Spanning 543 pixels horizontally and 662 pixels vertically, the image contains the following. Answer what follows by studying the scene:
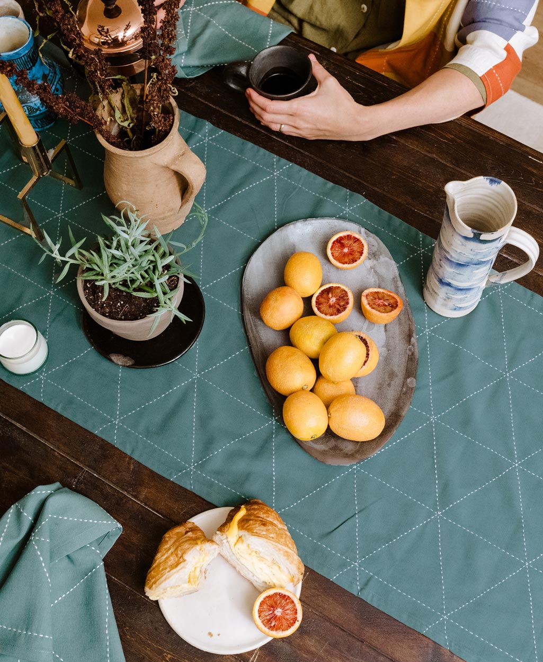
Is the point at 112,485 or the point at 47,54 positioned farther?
the point at 47,54

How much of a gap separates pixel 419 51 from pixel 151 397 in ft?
3.35

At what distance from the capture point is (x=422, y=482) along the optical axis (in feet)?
2.85

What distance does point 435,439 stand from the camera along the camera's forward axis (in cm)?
89

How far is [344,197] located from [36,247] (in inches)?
22.8

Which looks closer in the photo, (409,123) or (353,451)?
(353,451)

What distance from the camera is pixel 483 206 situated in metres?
0.86

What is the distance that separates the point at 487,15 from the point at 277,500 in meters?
0.99

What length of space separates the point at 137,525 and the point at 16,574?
172 mm

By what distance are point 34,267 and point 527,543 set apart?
0.94 meters

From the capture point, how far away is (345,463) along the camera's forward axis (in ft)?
2.81

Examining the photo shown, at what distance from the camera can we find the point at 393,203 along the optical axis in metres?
1.04

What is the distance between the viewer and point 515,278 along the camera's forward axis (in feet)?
2.88

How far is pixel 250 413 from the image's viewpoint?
899 mm

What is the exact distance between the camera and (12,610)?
73 centimetres

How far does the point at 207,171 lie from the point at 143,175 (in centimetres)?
26

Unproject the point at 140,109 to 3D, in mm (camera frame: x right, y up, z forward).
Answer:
(-197, 334, 817)

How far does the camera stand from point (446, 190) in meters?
0.82

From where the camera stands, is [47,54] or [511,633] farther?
[47,54]

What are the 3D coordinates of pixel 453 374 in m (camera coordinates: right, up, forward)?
(0.31, -0.08, 0.93)

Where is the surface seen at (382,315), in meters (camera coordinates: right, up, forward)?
(0.19, 0.03, 0.90)
